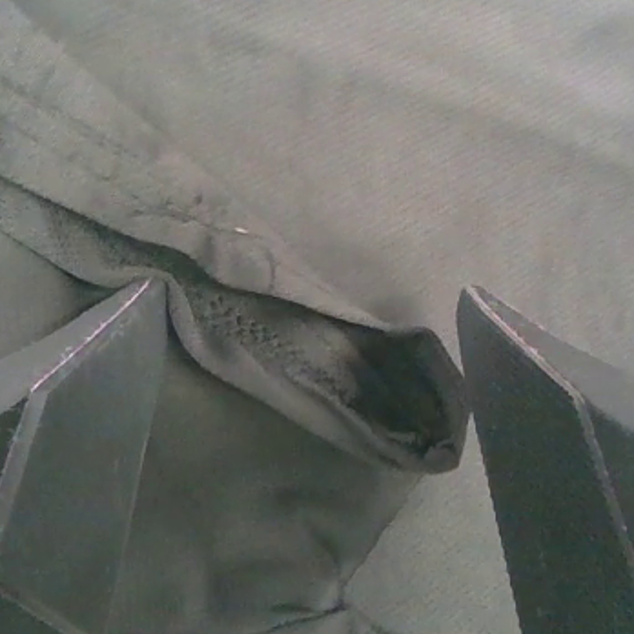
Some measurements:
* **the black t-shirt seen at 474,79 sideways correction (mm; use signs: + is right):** 43
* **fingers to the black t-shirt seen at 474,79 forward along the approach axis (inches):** 2.5
